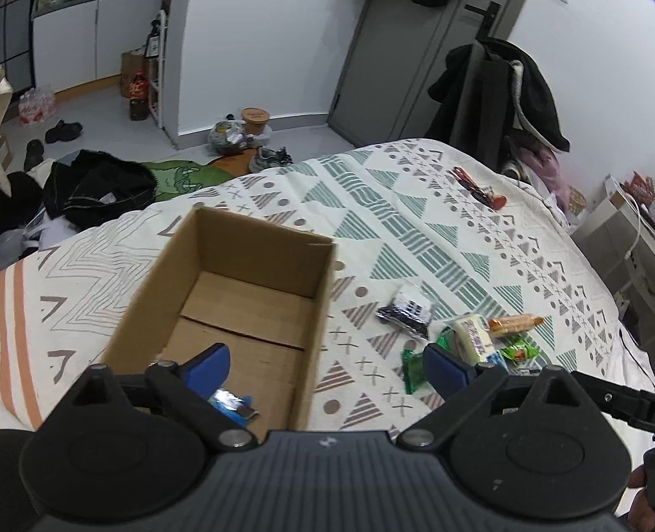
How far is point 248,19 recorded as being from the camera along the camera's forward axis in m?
0.970

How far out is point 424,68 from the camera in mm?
1177

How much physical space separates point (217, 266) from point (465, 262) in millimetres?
380

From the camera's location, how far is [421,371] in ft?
1.018

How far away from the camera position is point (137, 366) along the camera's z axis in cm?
22.3

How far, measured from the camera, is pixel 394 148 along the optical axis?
0.684 meters

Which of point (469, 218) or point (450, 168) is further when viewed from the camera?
point (450, 168)

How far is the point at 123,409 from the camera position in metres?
0.060

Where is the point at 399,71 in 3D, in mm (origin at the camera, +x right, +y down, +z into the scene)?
(349, -943, 1274)

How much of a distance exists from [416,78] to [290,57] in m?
0.607

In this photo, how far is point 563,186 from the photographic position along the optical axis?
0.804m

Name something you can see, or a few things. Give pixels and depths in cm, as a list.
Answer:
- jar (254, 118): 126.4 cm
- open cardboard box (262, 259): 33.3 cm
- chair (497, 89): 66.8 cm
- blue-and-silver snack packet (231, 404): 23.5 cm

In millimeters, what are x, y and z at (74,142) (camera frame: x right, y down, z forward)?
(-1283, -637, 1105)

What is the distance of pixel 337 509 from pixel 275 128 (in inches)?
66.65

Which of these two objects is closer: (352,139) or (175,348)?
(175,348)

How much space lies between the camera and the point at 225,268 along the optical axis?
35.0 centimetres

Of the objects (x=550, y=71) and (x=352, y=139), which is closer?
(x=550, y=71)

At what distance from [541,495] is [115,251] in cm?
42.8
